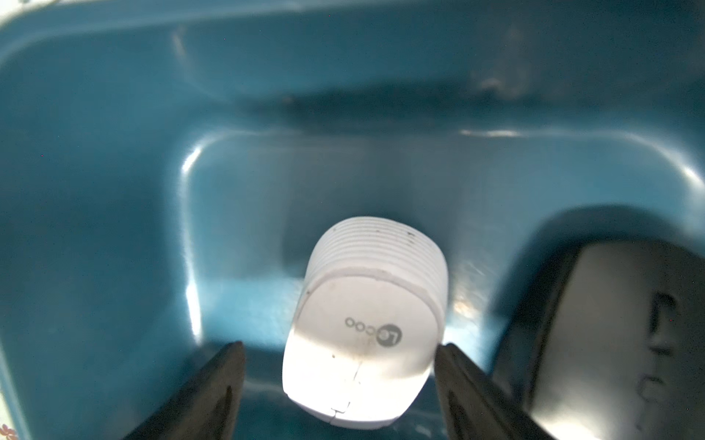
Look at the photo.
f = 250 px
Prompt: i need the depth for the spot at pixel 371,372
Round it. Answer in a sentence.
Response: Looking through the camera, the spot at pixel 371,372 is about 9 cm away.

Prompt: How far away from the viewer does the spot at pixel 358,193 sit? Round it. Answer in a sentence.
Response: The distance from the camera to the spot at pixel 358,193 is 11 cm.

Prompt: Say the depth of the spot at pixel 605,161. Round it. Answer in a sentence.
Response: In camera coordinates, the spot at pixel 605,161 has a depth of 9 cm.

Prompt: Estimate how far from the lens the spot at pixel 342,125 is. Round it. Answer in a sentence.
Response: The z-distance from the camera to the spot at pixel 342,125 is 10 cm.

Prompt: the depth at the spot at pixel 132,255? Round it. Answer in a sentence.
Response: The picture puts the spot at pixel 132,255 at a depth of 10 cm.

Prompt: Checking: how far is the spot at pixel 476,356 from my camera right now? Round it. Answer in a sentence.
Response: The range from the camera to the spot at pixel 476,356 is 11 cm.

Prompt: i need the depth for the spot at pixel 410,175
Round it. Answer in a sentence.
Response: Relative to the camera, the spot at pixel 410,175 sits at a depth of 10 cm.

